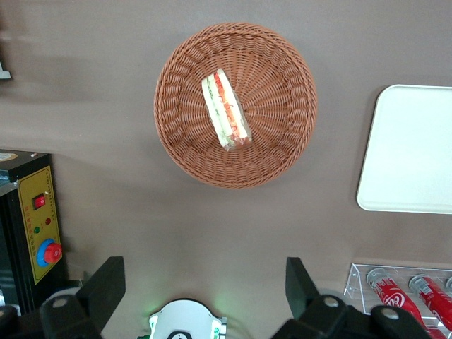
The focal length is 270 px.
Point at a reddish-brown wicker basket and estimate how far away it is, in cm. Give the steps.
Location: (269, 74)
Edges: (235, 23), (235, 188)
Size in pixels = 188 - 23 = 165 px
Physical size ≈ 29.0 cm
Depth = focal length * physical size / size in pixels = 270 * 29.0 / 165 = 47.5 cm
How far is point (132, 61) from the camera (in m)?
0.520
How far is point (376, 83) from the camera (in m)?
0.525
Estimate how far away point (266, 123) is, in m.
0.541
